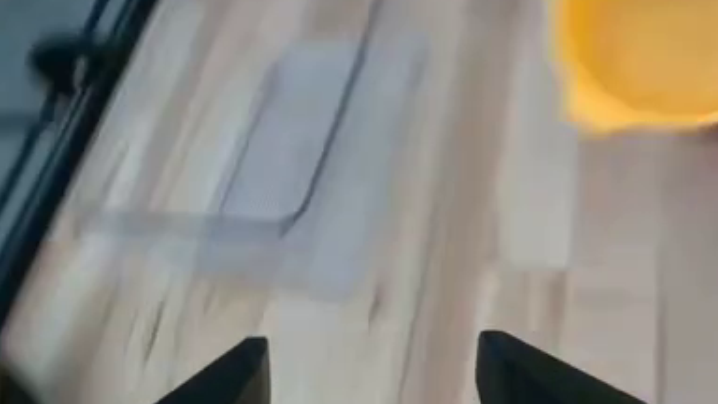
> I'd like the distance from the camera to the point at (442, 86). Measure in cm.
43.5 centimetres.
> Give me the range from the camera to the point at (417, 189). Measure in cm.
That's 39.5 centimetres.
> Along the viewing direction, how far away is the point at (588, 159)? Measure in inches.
About 14.5 inches from the camera.
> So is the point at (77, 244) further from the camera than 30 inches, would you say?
no
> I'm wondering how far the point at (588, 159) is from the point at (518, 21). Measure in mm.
Roughly 129 millimetres.
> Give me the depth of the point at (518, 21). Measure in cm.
Depth: 44.5 centimetres.
